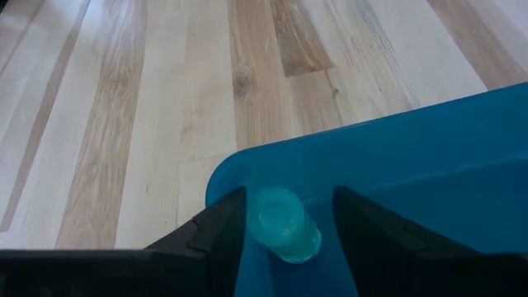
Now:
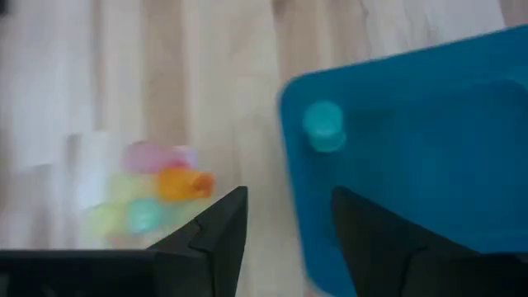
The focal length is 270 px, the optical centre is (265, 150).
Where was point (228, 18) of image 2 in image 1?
[184, 101]
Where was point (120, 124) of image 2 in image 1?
[31, 226]
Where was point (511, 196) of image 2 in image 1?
out of view
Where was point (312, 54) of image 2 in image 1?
[276, 135]
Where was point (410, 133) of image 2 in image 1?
hidden
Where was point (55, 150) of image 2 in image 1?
out of view
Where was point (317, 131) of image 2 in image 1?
[267, 232]
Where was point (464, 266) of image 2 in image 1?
on the gripper
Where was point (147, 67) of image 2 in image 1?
[85, 154]
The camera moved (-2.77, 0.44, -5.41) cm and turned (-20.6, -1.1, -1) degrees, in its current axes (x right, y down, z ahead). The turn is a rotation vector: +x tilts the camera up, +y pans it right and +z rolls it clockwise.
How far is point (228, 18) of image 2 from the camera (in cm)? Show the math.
In image 1: (184, 101)
Lens distortion: small
Corrected for the turn = (184, 101) rotated by (20.6, 1.1, 1) degrees = (180, -12)
Shift in x = 180 − 228 = -48 px
Pixels from centre = 180 − 265 = -85 px
Depth = (focal length × move right − pixels from centre × move ahead) ÷ shift = (270 × (-2.77) − (-85) × (-5.41)) ÷ (-48) = (-747.9 − 459.85) ÷ (-48) = -1207.75 ÷ (-48) = 25.2 cm
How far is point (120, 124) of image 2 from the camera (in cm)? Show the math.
In image 1: (31, 226)
Lens distortion: small
Corrected for the turn = (31, 226) rotated by (20.6, 1.1, 1) degrees = (47, 123)
Shift in x = 47 − 120 = -73 px
Pixels from centre = 47 − 265 = -218 px
Depth = (focal length × move right − pixels from centre × move ahead) ÷ shift = (270 × (-2.77) − (-218) × (-5.41)) ÷ (-73) = (-747.9 − 1179.38) ÷ (-73) = -1927.28 ÷ (-73) = 26.4 cm
